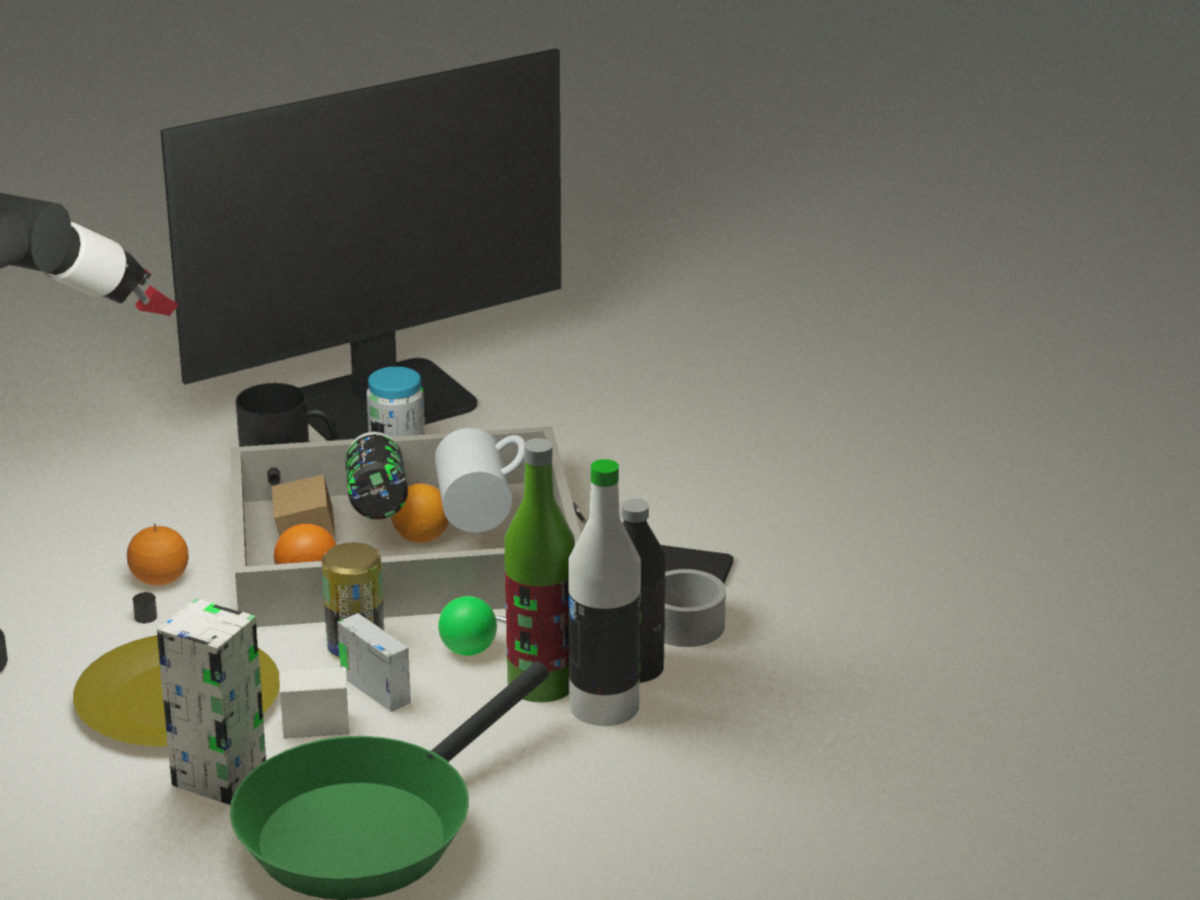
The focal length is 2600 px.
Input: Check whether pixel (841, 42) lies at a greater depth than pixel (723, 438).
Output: yes
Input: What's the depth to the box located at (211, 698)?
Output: 2.63 m
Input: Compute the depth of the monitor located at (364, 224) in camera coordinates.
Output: 3.34 m
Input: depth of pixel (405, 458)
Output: 3.24 m
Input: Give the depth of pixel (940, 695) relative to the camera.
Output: 2.87 m
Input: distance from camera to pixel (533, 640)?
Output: 2.82 m
